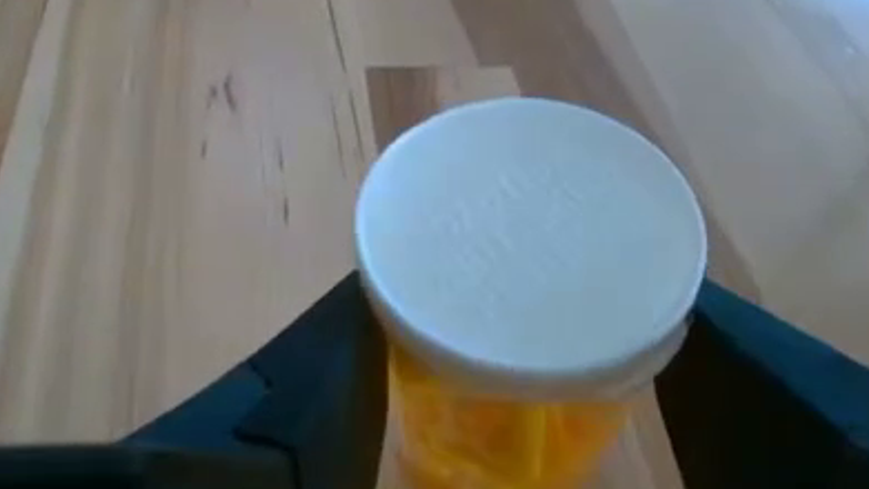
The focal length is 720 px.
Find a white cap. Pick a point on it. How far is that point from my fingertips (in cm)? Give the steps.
Where the fingertips would meet: at (525, 298), depth ~ 10.9 cm
White cap: at (532, 234), depth ~ 8.8 cm
Forward = object depth - fingertip depth = 8.8 - 10.9 = -2.1 cm
Right of the fingertips ~ -0.1 cm
Down from the fingertips ~ -1.1 cm
Distance = sqrt(forward**2 + right**2 + down**2) = sqrt((-2.1)**2 + (-0.1)**2 + (-1.1)**2) = 2.4 cm
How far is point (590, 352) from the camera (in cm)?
7.8
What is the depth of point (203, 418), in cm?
6.3
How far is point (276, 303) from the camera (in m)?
0.153
